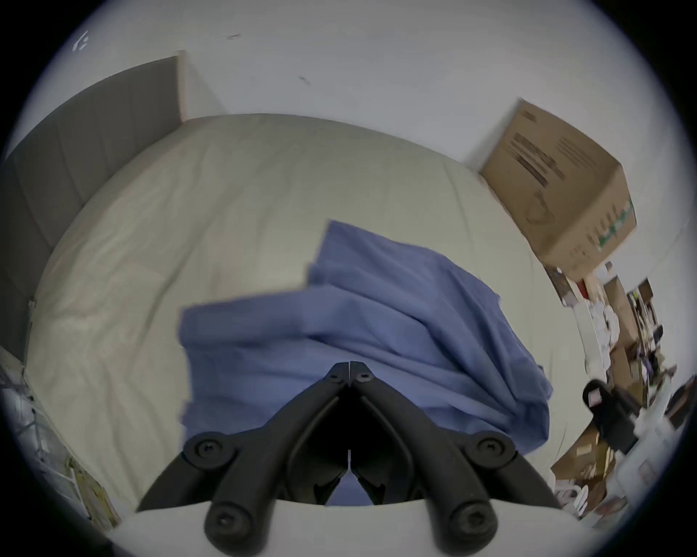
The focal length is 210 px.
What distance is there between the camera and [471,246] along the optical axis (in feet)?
1.333

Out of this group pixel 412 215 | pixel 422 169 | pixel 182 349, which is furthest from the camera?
pixel 422 169

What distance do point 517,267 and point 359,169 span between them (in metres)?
0.489

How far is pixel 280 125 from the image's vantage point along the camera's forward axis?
575mm

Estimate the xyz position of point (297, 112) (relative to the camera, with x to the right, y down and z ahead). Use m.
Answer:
(-0.220, -0.711, 0.677)

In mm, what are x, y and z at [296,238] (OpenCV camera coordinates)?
(-79, -62, 298)

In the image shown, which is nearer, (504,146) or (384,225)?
(384,225)

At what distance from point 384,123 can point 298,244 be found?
2.600 feet

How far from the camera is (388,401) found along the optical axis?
7.0cm

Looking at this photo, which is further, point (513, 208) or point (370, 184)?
point (513, 208)

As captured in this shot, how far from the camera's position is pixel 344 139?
0.583 metres

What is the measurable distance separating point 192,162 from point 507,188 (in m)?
1.142

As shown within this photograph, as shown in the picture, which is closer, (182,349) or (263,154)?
(182,349)

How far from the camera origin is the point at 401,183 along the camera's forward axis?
1.573 ft

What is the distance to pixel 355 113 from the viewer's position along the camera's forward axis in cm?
68.8

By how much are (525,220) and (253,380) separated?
3.106 feet

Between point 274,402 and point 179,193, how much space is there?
0.419 m

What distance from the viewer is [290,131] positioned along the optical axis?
1.804ft

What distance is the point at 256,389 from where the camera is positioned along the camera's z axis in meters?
0.177

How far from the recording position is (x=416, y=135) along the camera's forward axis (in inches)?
29.76

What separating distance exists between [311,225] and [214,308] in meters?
0.191

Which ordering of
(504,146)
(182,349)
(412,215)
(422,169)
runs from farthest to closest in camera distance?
(504,146), (422,169), (412,215), (182,349)

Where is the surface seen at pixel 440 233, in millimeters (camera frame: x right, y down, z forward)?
(192, -96, 397)
